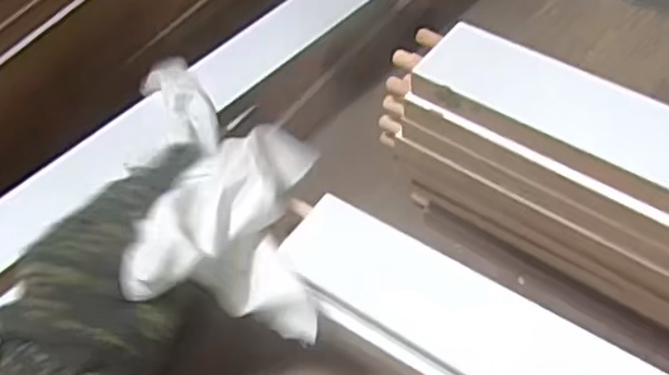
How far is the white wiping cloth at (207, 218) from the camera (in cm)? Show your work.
Edge pixels: (156, 64), (314, 342)
True span ≈ 15.5 cm
Apparent span = √((314 − 156)² + (342 − 64)²) = 320 px
Focal length ≈ 720 px
Depth = focal length × true span / apparent span = 720 × 15.5 / 320 = 34.9 cm
